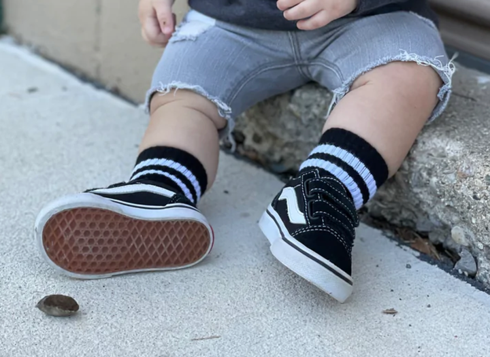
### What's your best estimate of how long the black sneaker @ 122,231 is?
14 cm

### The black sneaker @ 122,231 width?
7 cm

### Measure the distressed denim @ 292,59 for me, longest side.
27 cm

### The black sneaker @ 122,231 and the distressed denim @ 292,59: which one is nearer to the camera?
The black sneaker

